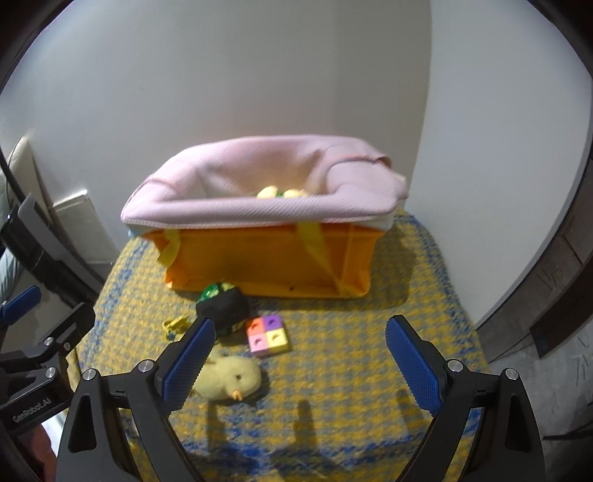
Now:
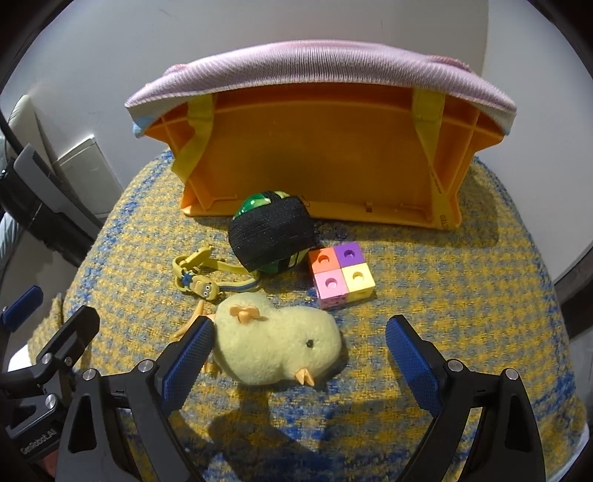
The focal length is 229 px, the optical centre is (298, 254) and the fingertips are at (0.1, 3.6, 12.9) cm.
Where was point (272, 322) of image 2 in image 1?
[217, 365]
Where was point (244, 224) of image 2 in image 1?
[202, 307]
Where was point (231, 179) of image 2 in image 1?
[198, 268]
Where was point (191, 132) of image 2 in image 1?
[167, 241]
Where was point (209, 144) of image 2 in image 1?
[180, 249]
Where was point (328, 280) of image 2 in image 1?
[256, 340]
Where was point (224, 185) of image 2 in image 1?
[194, 269]
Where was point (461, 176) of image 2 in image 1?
[357, 262]
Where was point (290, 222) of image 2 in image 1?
[230, 306]
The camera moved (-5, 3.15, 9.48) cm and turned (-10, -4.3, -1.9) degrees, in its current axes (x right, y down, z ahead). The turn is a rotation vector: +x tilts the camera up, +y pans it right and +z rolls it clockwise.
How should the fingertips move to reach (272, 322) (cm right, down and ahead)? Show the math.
Match in image 1: (217, 365)
Lens distortion: too large to triangulate
Estimated depth ~ 11.1 cm
Right of the camera = (x - centre x) * depth / focal length = (272 - 298) * 11.1 / 229 = -1.3 cm
Down from the camera = (y - centre y) * depth / focal length = (322 - 254) * 11.1 / 229 = 3.3 cm
Offset = (right, down, depth) - fingertips = (-1.3, 3.3, 11.1) - (0.1, 3.6, 12.9) = (-1.4, -0.3, -1.8) cm
Between the fingers? yes
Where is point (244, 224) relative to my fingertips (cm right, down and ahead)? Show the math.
Match in image 1: (202, 307)
Lens distortion: too large to triangulate
Estimated depth ~ 14.3 cm
Right of the camera ~ -3.5 cm
Down from the camera ~ -2.0 cm
Offset = (right, down, depth) - fingertips = (-3.5, -2.0, 14.3) - (0.1, 3.6, 12.9) = (-3.6, -5.6, 1.4) cm
Between the fingers? no
